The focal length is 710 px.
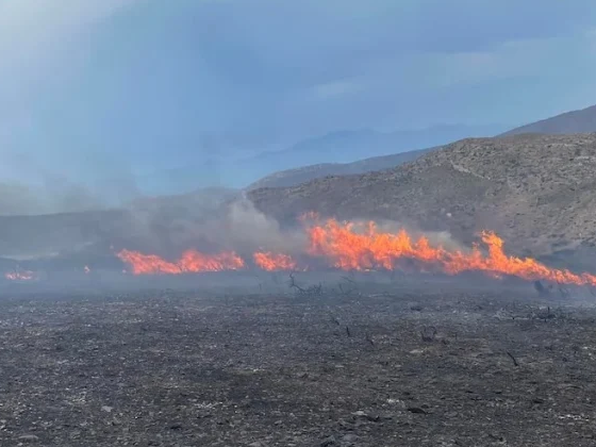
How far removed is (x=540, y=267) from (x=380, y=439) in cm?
4023

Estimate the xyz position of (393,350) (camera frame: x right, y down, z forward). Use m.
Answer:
(3.20, 4.29, 24.09)

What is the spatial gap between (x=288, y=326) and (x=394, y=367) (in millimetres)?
9288

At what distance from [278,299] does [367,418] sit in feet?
80.1

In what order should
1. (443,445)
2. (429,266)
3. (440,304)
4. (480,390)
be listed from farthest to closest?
(429,266) > (440,304) > (480,390) > (443,445)

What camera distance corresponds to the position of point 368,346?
982 inches

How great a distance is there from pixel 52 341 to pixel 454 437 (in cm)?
1767

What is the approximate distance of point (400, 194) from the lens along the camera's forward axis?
7960 centimetres

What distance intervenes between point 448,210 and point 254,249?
2120 centimetres

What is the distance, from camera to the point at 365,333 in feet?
90.3

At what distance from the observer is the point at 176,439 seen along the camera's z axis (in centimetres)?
1517

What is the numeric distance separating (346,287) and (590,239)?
80.3 feet

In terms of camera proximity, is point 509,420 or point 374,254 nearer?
point 509,420

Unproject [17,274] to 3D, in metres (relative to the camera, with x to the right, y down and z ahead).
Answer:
(-27.18, 4.92, 68.62)

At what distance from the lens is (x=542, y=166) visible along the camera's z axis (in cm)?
7663

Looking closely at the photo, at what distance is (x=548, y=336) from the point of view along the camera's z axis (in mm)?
25729

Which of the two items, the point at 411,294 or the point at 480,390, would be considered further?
the point at 411,294

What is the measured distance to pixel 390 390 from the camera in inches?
742

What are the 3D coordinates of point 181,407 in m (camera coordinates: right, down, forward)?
(-2.89, 4.54, 17.61)

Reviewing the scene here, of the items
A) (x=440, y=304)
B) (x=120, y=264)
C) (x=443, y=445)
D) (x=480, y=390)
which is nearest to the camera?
(x=443, y=445)

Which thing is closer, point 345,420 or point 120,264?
point 345,420

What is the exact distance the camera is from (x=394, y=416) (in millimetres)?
16409

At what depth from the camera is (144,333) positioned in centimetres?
2870
